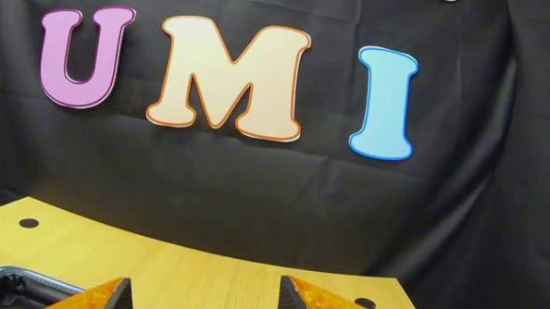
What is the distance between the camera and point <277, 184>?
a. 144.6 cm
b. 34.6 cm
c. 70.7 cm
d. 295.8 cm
c
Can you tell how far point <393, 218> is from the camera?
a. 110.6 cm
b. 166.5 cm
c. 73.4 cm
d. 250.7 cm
c
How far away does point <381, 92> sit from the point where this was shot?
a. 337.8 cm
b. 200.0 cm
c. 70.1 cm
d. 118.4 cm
c
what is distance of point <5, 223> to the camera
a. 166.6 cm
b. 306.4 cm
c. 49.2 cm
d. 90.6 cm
c
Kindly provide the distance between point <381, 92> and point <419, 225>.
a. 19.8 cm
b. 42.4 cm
b
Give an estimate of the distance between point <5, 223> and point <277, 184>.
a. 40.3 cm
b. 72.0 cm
b
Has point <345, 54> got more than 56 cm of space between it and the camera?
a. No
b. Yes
b
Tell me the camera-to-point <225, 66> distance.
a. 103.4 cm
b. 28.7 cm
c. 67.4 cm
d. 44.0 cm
c
